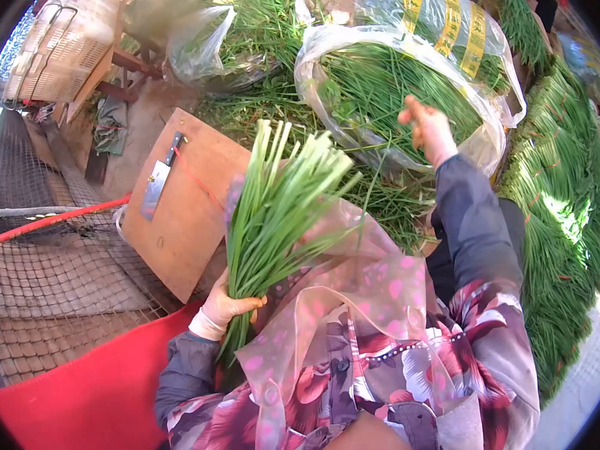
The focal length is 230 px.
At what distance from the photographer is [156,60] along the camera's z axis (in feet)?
2.897

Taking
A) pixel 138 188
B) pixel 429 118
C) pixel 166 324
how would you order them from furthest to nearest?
pixel 138 188
pixel 166 324
pixel 429 118

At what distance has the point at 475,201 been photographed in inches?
9.36

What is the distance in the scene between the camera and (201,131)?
1.737ft

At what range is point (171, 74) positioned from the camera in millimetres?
550

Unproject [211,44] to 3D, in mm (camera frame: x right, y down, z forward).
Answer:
(-227, -469, 429)

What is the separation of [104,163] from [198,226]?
1056 millimetres

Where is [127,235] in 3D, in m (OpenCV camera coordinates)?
(-0.571, 0.034, 0.606)

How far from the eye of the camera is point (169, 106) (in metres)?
0.845

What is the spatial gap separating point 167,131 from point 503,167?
1.159 meters

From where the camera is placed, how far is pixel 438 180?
0.956ft

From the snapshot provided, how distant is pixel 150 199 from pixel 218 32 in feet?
1.664

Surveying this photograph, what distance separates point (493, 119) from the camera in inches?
16.08

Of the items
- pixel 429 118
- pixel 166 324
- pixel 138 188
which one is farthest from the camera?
pixel 138 188

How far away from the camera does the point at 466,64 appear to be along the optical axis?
0.450 m

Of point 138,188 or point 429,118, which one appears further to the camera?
point 138,188

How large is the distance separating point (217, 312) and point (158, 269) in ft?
1.326

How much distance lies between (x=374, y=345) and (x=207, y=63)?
66.2cm

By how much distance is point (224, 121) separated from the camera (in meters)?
0.646

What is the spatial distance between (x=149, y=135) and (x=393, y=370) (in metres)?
1.218

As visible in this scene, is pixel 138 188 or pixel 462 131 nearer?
pixel 462 131

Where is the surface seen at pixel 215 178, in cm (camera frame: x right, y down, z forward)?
(-20.4, -11.3, 52.6)

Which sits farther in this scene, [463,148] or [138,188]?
[138,188]
